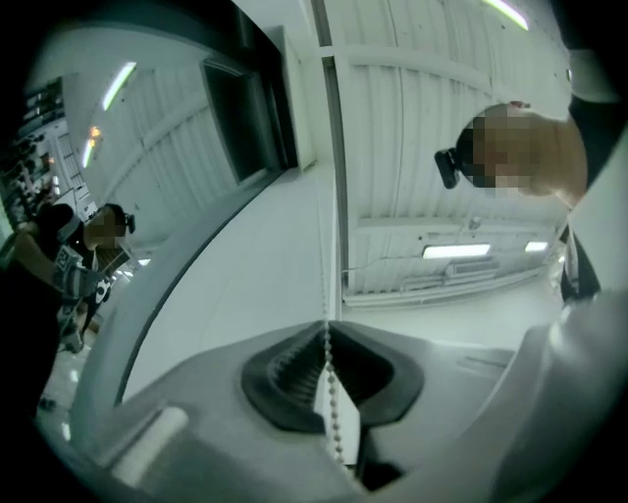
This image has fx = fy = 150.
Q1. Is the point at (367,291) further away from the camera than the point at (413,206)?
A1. Yes.

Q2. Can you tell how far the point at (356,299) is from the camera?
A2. 2.18 m.

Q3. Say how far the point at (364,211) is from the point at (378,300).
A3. 1.40 m.

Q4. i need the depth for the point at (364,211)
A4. 1.58 m.

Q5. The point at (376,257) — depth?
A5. 2.01 m.

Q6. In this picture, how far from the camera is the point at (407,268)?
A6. 2.10 m.

